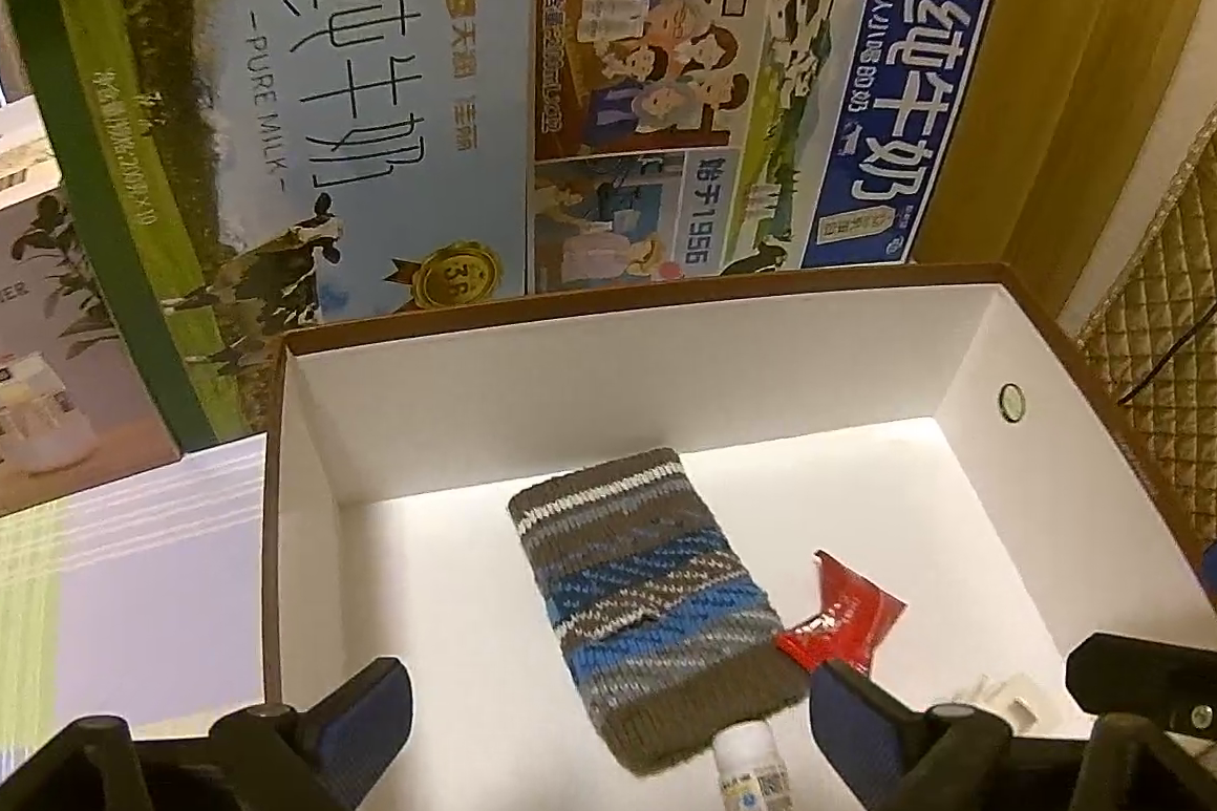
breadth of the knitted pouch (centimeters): 8.8
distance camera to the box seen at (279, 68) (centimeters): 25.0
